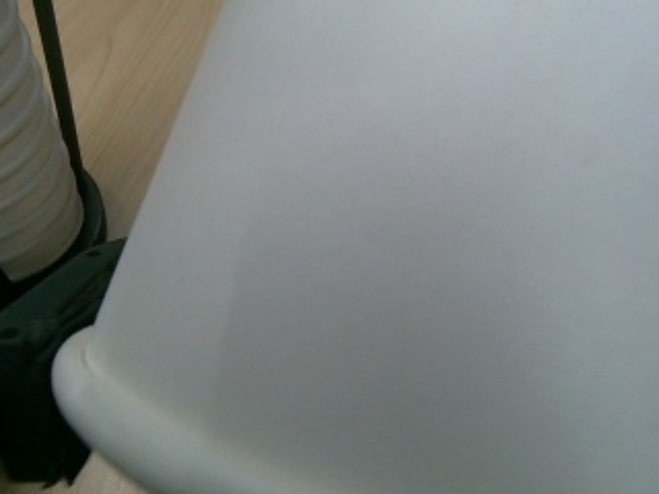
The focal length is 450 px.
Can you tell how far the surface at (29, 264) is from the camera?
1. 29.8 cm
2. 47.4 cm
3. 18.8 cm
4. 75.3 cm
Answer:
3
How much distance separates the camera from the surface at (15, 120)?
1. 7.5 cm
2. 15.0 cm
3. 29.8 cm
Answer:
2
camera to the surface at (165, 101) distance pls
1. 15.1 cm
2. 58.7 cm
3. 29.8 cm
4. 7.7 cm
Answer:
3
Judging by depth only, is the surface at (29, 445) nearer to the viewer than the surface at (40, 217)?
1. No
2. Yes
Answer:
2
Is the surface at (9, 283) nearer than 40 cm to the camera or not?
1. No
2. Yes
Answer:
2
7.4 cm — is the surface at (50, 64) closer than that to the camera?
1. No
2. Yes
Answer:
1
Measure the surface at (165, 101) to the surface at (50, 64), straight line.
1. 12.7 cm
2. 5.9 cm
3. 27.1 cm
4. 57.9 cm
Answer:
1
